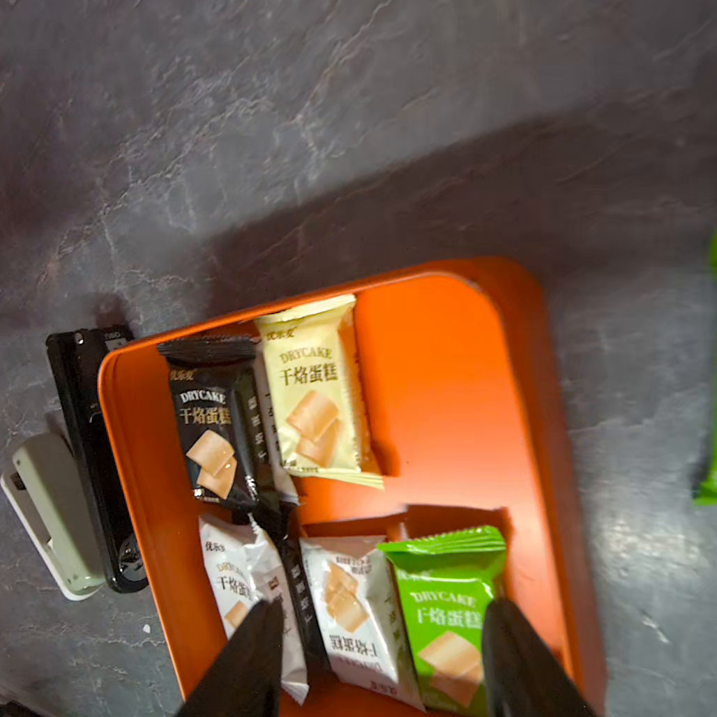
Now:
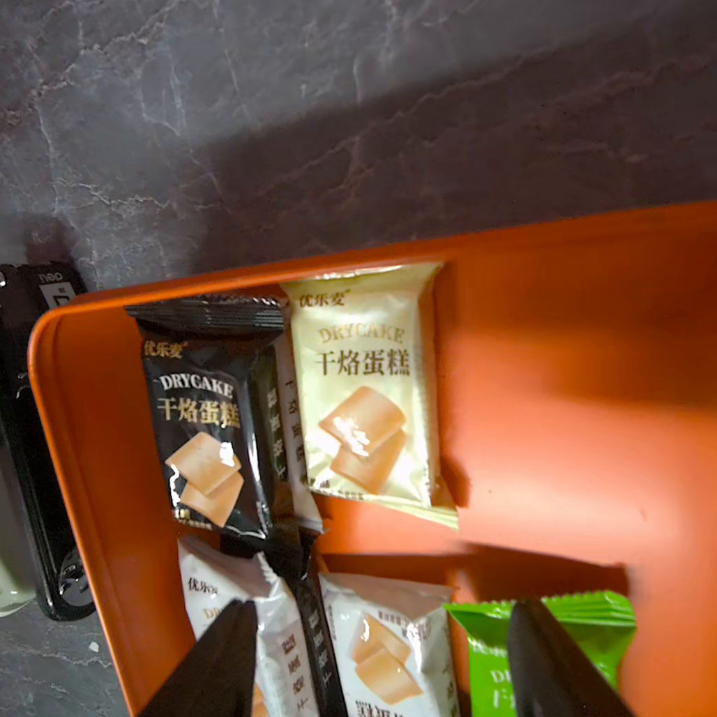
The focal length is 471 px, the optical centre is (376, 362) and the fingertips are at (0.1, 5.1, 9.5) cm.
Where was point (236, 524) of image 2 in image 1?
[234, 496]
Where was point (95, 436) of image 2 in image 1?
[142, 443]
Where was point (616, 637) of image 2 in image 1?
[492, 558]
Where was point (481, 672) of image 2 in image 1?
[407, 595]
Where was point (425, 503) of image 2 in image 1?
[357, 470]
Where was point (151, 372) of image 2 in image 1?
[175, 391]
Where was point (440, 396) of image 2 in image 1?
[362, 394]
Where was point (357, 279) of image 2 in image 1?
[302, 319]
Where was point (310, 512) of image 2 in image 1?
[288, 490]
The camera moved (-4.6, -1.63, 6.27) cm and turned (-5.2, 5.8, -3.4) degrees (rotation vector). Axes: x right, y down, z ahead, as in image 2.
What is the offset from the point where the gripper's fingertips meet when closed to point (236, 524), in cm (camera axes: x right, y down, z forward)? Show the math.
In image 1: (234, 496)
Lens distortion: small
With the camera's turn undone = (234, 496) rotated by (5.2, -5.8, 3.4) degrees = (177, 445)
Parallax in y = 445 - 524 = -79 px
Pixels from centre = 445 - 362 = 83 px
Depth = (focal length · move down - pixels from centre · move ahead) / parallax = (471 · (-1.63) - 83 · 6.27) / (-79) = (-767.73 - 520.41) / (-79) = -1288.14 / (-79) = 16.3 cm
Right of the camera ≈ -4.9 cm
Down from the camera ≈ 5.2 cm
Offset = (right, down, depth) - fingertips = (-4.9, 5.2, 16.3) - (0.1, 5.1, 9.5) = (-5.0, 0.1, 6.8) cm
Would the fingertips close on that exact spot? no
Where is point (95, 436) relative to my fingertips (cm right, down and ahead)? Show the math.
In image 1: (142, 443)
Lens distortion: small, but non-square pixels can throw off triangulation
Depth ≈ 14.8 cm
Right of the camera = (x - centre x) · depth / focal length = (95 - 376) · 14.8 / 471 = -8.8 cm
Down from the camera = (y - centre y) · depth / focal length = (436 - 362) · 14.8 / 471 = 2.3 cm
Offset = (right, down, depth) - fingertips = (-8.8, 2.3, 14.8) - (0.1, 5.1, 9.5) = (-8.9, -2.8, 5.3) cm
Would the fingertips close on that exact spot? no
